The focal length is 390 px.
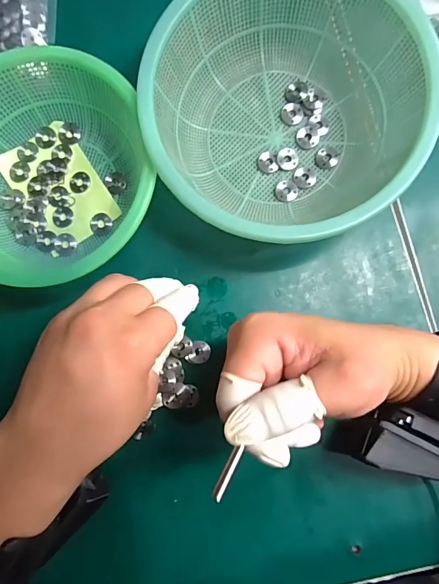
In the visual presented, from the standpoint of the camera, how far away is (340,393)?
0.184 m

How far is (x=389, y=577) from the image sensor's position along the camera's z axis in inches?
10.58

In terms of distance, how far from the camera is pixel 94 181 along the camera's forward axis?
1.008 feet

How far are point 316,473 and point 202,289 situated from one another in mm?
160

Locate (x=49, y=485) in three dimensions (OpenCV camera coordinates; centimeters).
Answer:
(-9.0, 10.3, 19.5)

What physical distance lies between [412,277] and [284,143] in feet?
0.468

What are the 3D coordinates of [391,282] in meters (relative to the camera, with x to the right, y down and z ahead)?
(0.129, -0.006, 0.297)

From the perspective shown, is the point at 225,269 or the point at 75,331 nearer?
the point at 75,331

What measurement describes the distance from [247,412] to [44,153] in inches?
10.43

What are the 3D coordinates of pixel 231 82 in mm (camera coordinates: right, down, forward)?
(9, -167, 318)

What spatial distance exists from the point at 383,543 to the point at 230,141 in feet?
1.051

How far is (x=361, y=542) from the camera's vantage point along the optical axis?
0.893 ft

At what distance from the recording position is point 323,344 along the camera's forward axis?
0.202m

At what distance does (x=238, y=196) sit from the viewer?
0.306m

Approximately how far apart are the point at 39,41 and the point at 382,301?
0.346m

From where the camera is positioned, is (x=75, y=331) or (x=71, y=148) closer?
(x=75, y=331)

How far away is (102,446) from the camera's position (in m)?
0.208

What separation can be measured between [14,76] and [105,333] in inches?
8.59

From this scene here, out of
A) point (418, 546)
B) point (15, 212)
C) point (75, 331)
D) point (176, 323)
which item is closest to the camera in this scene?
point (75, 331)

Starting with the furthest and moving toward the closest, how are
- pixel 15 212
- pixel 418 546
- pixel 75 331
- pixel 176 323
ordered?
pixel 15 212 → pixel 418 546 → pixel 176 323 → pixel 75 331

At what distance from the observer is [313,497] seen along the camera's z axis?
0.905ft

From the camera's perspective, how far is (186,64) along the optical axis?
289 mm
